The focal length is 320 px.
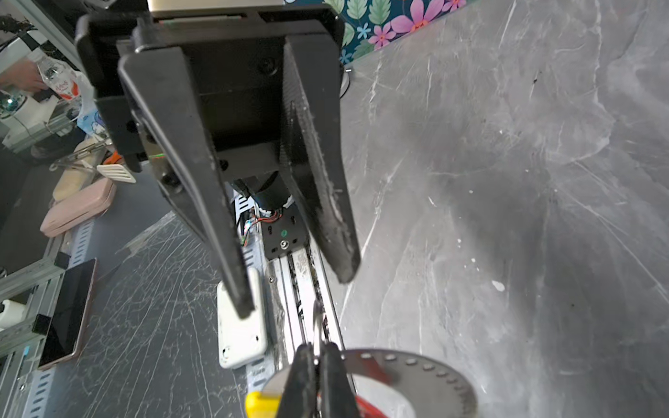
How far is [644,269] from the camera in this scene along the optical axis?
0.350 meters

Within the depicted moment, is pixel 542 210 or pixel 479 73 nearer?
pixel 542 210

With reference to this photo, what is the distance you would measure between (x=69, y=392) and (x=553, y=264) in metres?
0.676

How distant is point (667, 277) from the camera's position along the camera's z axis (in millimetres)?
342

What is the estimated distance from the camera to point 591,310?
13.72 inches

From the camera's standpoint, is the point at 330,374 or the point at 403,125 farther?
the point at 403,125

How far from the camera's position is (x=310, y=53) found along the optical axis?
0.112m

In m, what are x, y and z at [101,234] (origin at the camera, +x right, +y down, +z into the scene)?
(-0.475, 0.047, 0.635)

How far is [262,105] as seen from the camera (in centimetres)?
13.2

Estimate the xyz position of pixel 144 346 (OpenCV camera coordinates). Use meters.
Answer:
(-0.283, 0.189, 0.483)

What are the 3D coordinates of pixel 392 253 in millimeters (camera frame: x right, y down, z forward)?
(76, 53, 439)

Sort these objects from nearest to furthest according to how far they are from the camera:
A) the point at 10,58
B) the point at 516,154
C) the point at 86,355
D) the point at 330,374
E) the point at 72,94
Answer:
the point at 330,374, the point at 516,154, the point at 86,355, the point at 10,58, the point at 72,94

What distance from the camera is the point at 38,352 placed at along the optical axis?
0.541 meters

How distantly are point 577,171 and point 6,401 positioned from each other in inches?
35.27

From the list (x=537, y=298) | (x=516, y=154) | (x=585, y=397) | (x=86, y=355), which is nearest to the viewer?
(x=585, y=397)

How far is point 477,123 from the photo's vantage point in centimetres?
49.3

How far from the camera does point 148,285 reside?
21.09 inches

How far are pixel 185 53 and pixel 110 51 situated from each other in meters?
0.029

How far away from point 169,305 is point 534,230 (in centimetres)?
51.6

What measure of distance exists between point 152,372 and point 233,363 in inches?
5.80

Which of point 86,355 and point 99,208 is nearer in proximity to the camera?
point 86,355

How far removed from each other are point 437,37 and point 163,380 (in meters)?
0.708

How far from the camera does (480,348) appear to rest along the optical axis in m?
0.362
